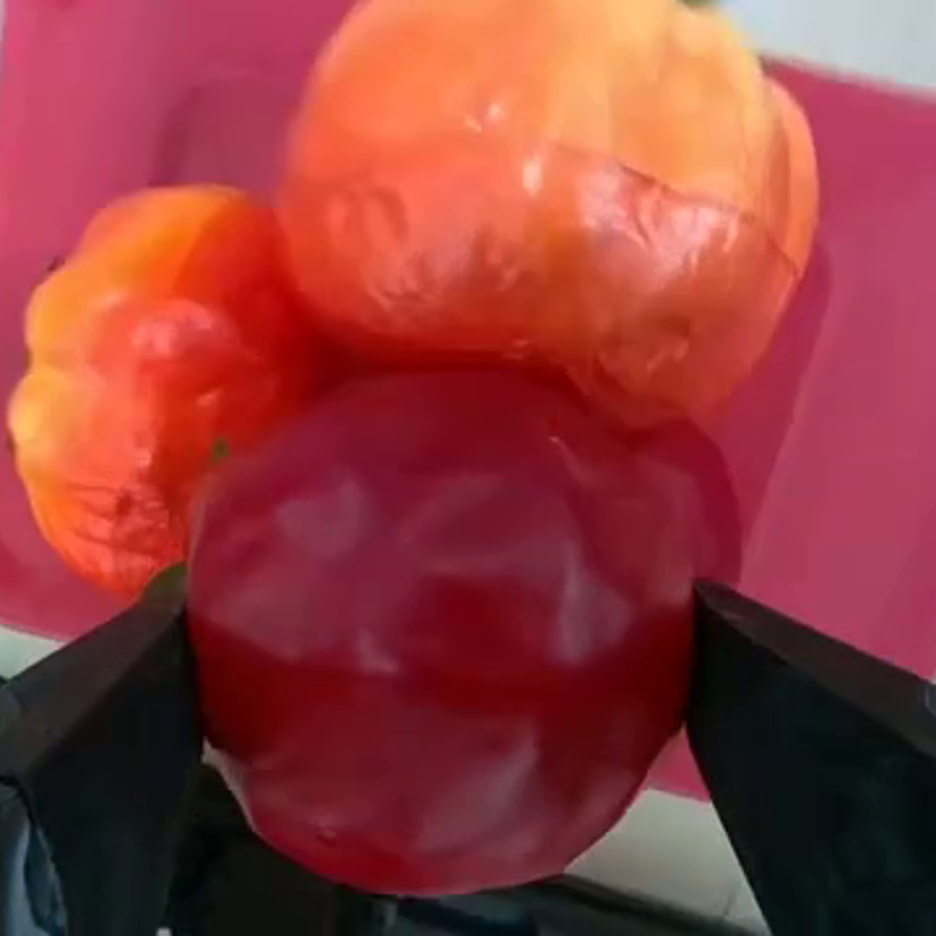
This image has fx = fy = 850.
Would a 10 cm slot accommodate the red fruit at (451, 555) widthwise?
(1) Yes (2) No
1
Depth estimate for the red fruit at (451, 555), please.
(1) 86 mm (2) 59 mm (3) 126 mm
1
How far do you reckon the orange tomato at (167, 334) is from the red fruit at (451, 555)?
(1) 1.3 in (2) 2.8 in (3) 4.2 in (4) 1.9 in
2
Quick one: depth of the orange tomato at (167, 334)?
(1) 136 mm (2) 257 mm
1
